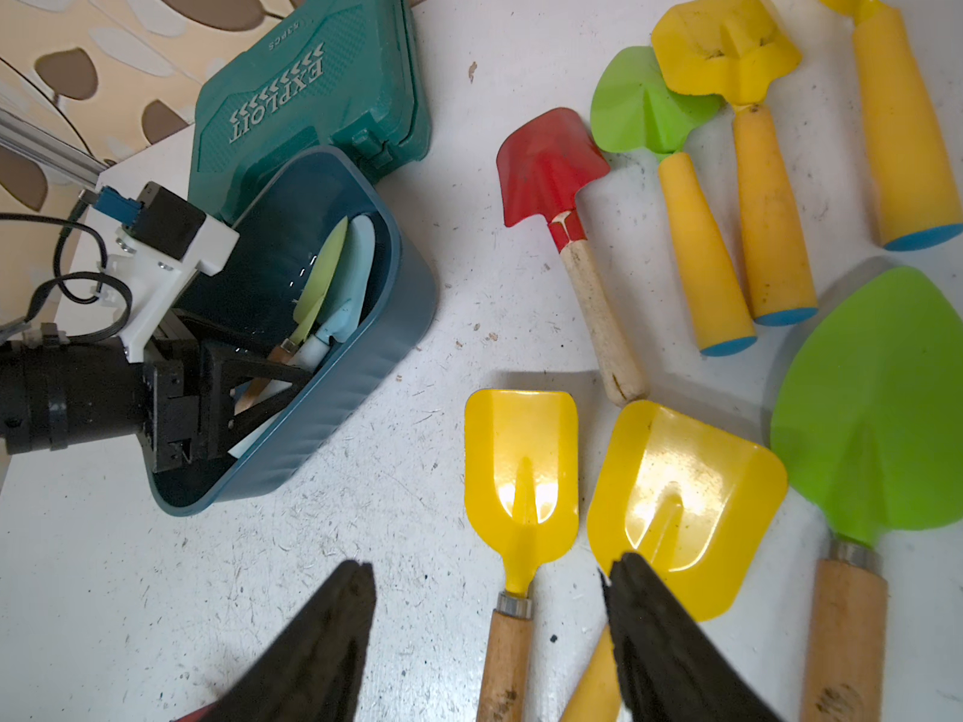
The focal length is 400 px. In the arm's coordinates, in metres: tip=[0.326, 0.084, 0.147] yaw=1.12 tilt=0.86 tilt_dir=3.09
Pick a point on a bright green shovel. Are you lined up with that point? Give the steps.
Bright green shovel: pixel (883, 437)
Where the gripper would land, going straight down: (586, 535)
Error right in the picture ≈ 0.126 m
Error up in the picture ≈ 0.041 m
Picture right, in the arm's axes = (cos(yaw), sin(yaw)) = (cos(1.12), sin(1.12)) = (0.436, 0.900)
Picture up, in the arm's axes = (-sin(yaw), cos(yaw)) = (-0.900, 0.436)
Move = error right × picture right + error up × picture up = 0.126 × (0.436, 0.900) + 0.041 × (-0.900, 0.436) = (0.018, 0.131) m
Goal = tip + move = (0.326, 0.084) + (0.018, 0.131) = (0.344, 0.215) m
Length of the move = √(0.018² + 0.131²) = 0.132 m
Lined up (within 0.02 m)? 0.132 ≥ 0.02, so no
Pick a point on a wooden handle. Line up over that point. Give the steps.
Wooden handle: pixel (851, 595)
Where the gripper would land, going straight down: (586, 535)
Error right in the picture ≈ 0.100 m
Error up in the picture ≈ -0.015 m
Picture right, in the arm's axes = (cos(yaw), sin(yaw)) = (cos(1.12), sin(1.12)) = (0.436, 0.900)
Picture up, in the arm's axes = (-sin(yaw), cos(yaw)) = (-0.900, 0.436)
Move = error right × picture right + error up × picture up = 0.100 × (0.436, 0.900) + (-0.015) × (-0.900, 0.436) = (0.057, 0.083) m
Goal = tip + move = (0.326, 0.084) + (0.057, 0.083) = (0.383, 0.167) m
Length of the move = √(0.057² + 0.083²) = 0.101 m
Already lined up (within 0.02 m)? 0.101 ≥ 0.02, so no
